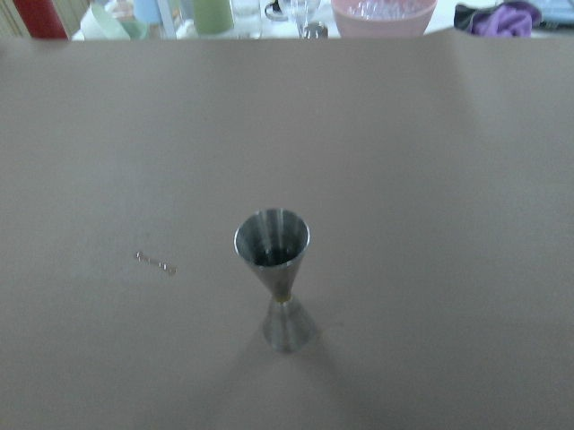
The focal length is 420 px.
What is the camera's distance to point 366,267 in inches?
14.92

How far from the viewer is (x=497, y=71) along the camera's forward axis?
22.67 inches

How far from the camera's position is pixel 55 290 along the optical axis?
1.282ft

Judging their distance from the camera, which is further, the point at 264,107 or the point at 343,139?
the point at 264,107

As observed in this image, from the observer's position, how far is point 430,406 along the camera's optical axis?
0.295 meters

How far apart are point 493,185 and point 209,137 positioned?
1.104ft

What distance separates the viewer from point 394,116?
0.529 metres

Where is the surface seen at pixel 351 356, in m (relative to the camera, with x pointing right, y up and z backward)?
(0.049, -0.109, -0.324)

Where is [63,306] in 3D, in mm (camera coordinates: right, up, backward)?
(-203, -81, -378)

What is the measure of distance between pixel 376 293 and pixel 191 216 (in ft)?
0.680

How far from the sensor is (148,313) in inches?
14.37

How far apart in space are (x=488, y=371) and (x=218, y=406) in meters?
0.201

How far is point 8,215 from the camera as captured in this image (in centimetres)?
46.6

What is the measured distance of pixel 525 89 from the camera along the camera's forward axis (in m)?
0.543

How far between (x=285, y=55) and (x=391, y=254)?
1.355 ft

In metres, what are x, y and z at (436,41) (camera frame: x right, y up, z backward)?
(0.229, 0.271, -0.642)

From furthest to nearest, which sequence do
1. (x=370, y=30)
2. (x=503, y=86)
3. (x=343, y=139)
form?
1. (x=370, y=30)
2. (x=503, y=86)
3. (x=343, y=139)

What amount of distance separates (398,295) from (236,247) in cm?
16.8

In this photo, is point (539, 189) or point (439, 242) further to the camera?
point (539, 189)

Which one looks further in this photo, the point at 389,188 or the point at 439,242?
the point at 389,188

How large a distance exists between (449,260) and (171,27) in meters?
0.727

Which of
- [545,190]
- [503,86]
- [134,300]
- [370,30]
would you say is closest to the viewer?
[134,300]

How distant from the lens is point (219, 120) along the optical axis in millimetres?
557
